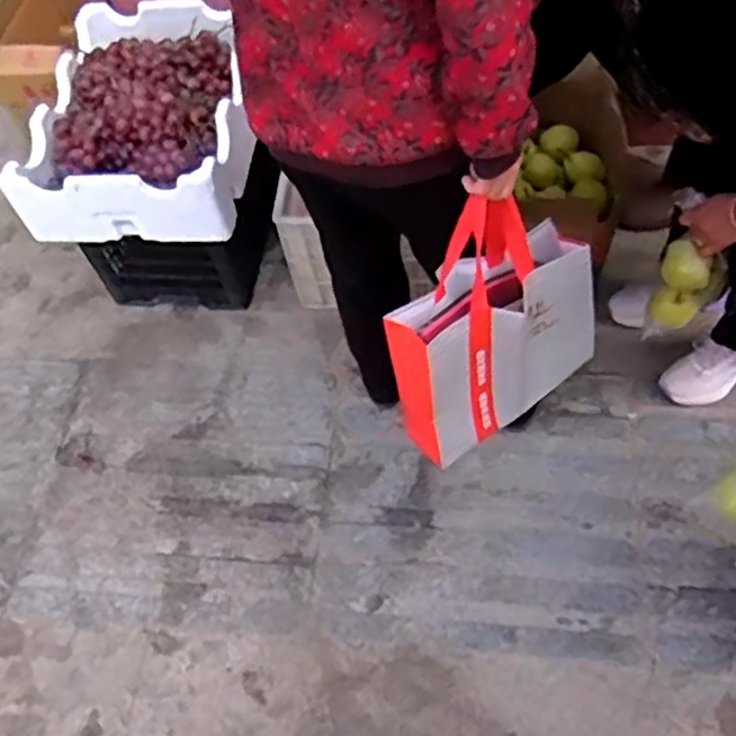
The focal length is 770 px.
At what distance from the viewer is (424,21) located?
2.755ft

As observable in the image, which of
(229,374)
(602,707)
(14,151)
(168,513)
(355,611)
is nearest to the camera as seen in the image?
(602,707)

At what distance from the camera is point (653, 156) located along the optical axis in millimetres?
1971

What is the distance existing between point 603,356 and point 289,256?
73.7 cm

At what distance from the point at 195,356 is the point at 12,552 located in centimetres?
58.2

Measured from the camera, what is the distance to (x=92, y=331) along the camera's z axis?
1943 millimetres

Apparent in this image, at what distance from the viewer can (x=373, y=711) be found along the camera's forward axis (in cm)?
135.4

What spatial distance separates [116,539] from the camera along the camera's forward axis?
1.595 meters

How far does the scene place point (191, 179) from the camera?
58.88 inches

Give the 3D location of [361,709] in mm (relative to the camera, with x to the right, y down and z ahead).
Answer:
(-11, 607, 1360)

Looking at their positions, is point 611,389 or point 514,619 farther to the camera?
point 611,389

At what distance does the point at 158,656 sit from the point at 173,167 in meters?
0.965

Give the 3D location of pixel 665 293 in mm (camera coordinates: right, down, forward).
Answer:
(516, -130, 1326)

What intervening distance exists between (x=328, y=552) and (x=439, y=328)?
60.8 centimetres

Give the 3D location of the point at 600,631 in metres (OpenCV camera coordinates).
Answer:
(0.415, 0.471, 1.366)

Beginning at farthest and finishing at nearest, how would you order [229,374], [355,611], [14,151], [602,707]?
[14,151]
[229,374]
[355,611]
[602,707]

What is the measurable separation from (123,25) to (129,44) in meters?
0.054

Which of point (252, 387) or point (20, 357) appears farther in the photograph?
point (20, 357)

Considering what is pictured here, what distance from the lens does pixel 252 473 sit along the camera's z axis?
5.390 ft

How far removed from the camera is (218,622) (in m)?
1.477

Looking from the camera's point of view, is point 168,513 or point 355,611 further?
point 168,513

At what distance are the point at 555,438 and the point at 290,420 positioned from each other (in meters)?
0.573

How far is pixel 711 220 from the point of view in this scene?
1.186 m
